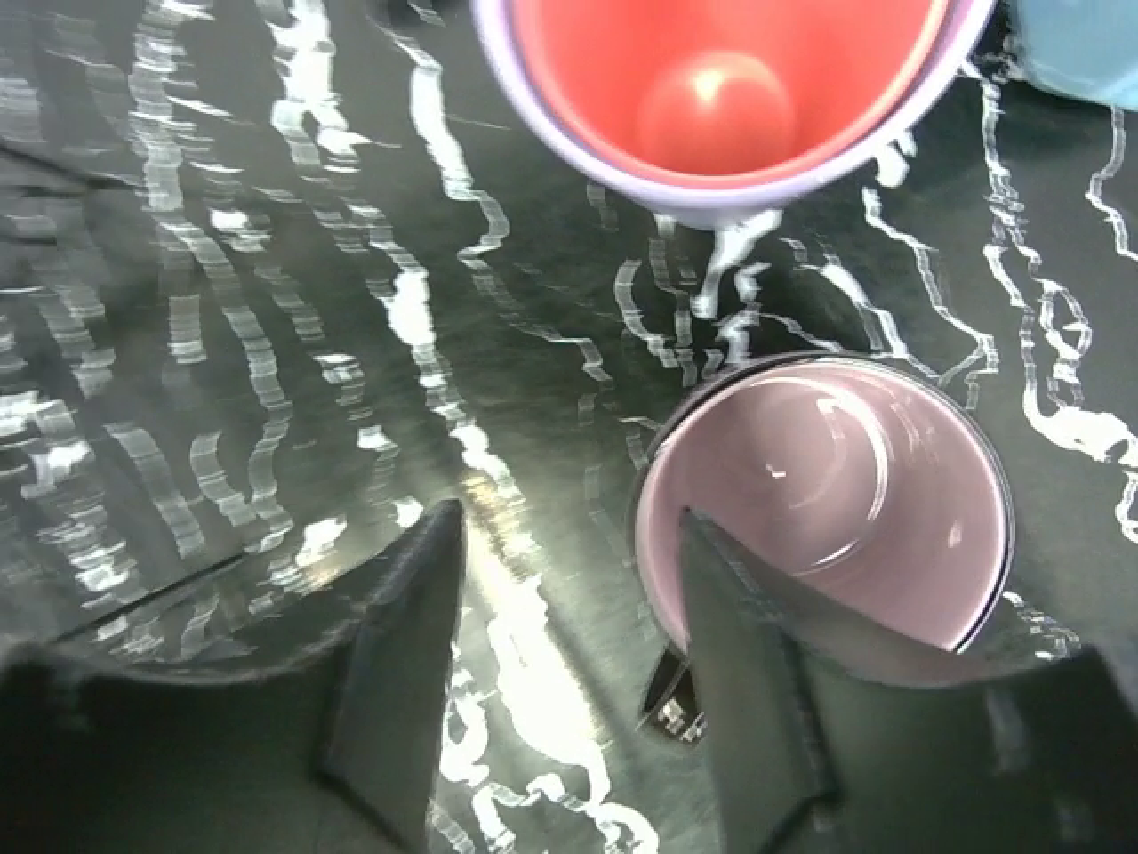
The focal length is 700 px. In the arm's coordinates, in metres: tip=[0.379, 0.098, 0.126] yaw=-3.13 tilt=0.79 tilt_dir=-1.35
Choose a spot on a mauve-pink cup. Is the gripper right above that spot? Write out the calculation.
Mauve-pink cup: at (836, 463)
Going straight down, the gripper lands at: (635, 456)
Gap right in the image ≈ 0.070 m
Gap up in the image ≈ -0.001 m
Image right, in the arm's axes = (cos(yaw), sin(yaw)) = (cos(-3.13), sin(-3.13)) = (-1.000, -0.012)
Image up, in the arm's axes = (-sin(yaw), cos(yaw)) = (0.012, -1.000)
Move = gap right * image right + gap up * image up = 0.070 * (-1.000, -0.012) + (-0.001) * (0.012, -1.000) = (-0.070, 0.000) m
Target = tip + move = (0.379, 0.098) + (-0.070, 0.000) = (0.309, 0.098) m
Distance to move = sqrt((-0.070)^2 + 0.000^2) = 0.070 m
Lined up (within 0.02 m)? 0.070 >= 0.02, so no
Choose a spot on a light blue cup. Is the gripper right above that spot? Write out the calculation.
Light blue cup: at (1076, 43)
Going straight down, the gripper lands at: (635, 456)
Gap right in the image ≈ 0.135 m
Gap up in the image ≈ 0.127 m
Image right, in the arm's axes = (cos(yaw), sin(yaw)) = (cos(-3.13), sin(-3.13)) = (-1.000, -0.012)
Image up, in the arm's axes = (-sin(yaw), cos(yaw)) = (0.012, -1.000)
Move = gap right * image right + gap up * image up = 0.135 * (-1.000, -0.012) + 0.127 * (0.012, -1.000) = (-0.133, -0.129) m
Target = tip + move = (0.379, 0.098) + (-0.133, -0.129) = (0.246, -0.031) m
Distance to move = sqrt((-0.133)^2 + (-0.129)^2) = 0.185 m
Lined up (within 0.02 m)? 0.185 >= 0.02, so no
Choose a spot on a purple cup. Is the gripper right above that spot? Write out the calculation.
Purple cup: at (701, 209)
Going straight down, the gripper lands at: (635, 456)
Gap right in the image ≈ 0.029 m
Gap up in the image ≈ 0.062 m
Image right, in the arm's axes = (cos(yaw), sin(yaw)) = (cos(-3.13), sin(-3.13)) = (-1.000, -0.012)
Image up, in the arm's axes = (-sin(yaw), cos(yaw)) = (0.012, -1.000)
Move = gap right * image right + gap up * image up = 0.029 * (-1.000, -0.012) + 0.062 * (0.012, -1.000) = (-0.028, -0.062) m
Target = tip + move = (0.379, 0.098) + (-0.028, -0.062) = (0.351, 0.036) m
Distance to move = sqrt((-0.028)^2 + (-0.062)^2) = 0.068 m
Lined up (within 0.02 m)? 0.068 >= 0.02, so no
